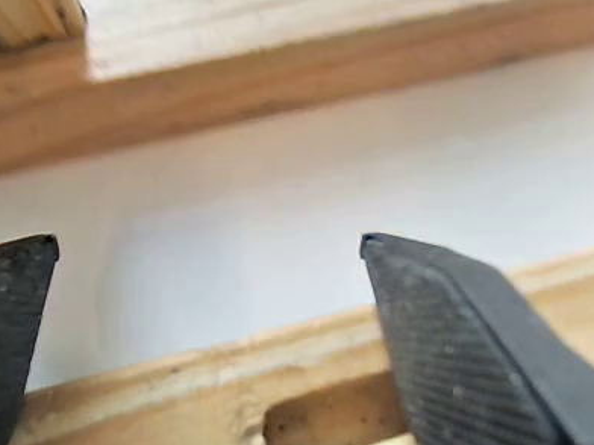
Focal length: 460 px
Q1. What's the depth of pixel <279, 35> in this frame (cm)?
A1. 11.3 cm, roughly.

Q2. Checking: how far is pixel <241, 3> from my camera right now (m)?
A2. Looks like 0.115 m.

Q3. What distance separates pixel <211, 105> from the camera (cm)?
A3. Somewhere near 11.8 cm.

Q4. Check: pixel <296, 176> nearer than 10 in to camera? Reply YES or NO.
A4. YES

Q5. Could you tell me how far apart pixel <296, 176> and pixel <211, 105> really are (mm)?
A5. That's roughly 29 mm.

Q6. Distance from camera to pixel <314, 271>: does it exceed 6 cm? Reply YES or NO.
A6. YES

